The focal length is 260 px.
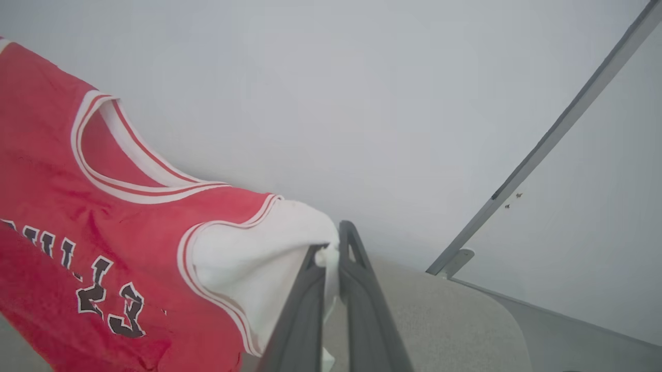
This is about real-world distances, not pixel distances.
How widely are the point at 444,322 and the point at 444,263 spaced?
29.0 centimetres

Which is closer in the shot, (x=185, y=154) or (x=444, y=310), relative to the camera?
(x=444, y=310)

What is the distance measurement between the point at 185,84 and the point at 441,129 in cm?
50.9

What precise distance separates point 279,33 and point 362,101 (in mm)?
177

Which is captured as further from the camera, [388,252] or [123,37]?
[388,252]

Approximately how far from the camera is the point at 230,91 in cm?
50.7

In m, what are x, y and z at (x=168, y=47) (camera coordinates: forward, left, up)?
(0.475, 0.305, 0.260)

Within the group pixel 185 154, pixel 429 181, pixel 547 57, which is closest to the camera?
pixel 547 57

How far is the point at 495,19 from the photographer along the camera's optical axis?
33.5 centimetres

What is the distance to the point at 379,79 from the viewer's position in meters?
0.425

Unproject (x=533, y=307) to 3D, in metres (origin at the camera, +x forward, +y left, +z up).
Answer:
(0.805, -0.657, -0.396)

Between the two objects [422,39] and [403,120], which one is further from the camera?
[403,120]

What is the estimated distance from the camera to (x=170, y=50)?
0.477 metres

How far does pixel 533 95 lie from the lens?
0.384 m

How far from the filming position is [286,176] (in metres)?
0.619

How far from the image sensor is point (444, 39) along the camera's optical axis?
1.199 feet

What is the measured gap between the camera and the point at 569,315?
787 millimetres

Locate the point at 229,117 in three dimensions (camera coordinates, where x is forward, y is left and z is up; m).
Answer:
(0.546, 0.215, 0.145)

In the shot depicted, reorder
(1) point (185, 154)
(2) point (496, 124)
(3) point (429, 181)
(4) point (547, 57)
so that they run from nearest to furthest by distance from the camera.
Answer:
(4) point (547, 57), (2) point (496, 124), (3) point (429, 181), (1) point (185, 154)

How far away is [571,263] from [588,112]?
44.9 cm

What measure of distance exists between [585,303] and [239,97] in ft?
3.610

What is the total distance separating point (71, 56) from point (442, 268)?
1.041 m

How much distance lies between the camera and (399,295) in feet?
1.540
